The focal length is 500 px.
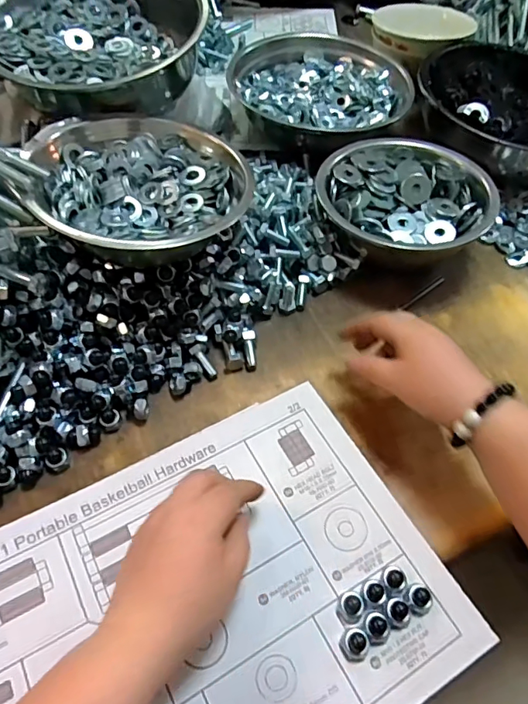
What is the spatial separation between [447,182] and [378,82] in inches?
8.50

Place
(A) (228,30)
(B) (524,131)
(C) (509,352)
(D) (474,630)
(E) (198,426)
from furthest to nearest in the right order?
(A) (228,30)
(B) (524,131)
(C) (509,352)
(E) (198,426)
(D) (474,630)

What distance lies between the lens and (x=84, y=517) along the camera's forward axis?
351 millimetres

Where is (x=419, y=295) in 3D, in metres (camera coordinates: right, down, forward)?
(0.158, -0.058, 0.503)

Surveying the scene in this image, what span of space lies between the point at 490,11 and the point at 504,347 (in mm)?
667

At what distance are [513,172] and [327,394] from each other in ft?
1.224

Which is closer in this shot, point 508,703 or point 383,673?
point 383,673

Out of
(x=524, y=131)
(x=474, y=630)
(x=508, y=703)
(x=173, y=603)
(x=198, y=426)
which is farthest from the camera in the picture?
(x=508, y=703)

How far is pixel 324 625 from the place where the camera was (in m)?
0.322

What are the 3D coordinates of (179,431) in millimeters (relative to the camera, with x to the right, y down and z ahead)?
(-69, 64, 401)

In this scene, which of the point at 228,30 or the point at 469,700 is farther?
the point at 469,700

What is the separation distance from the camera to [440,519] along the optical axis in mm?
375

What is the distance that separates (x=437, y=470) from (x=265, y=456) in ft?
0.455

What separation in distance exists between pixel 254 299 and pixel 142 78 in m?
0.247

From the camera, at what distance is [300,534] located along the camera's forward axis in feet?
1.161

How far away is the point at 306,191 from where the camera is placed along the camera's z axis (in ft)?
1.754

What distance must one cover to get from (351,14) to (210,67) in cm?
31.7

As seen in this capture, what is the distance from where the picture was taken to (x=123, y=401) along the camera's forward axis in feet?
1.315

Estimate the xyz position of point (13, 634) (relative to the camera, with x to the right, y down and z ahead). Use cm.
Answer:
(-15.6, 17.6, 30.8)

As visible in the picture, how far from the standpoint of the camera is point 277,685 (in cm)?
30.2

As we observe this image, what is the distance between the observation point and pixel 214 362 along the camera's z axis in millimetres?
442

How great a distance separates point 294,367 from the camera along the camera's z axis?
441 mm

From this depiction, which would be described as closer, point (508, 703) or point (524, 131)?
point (524, 131)
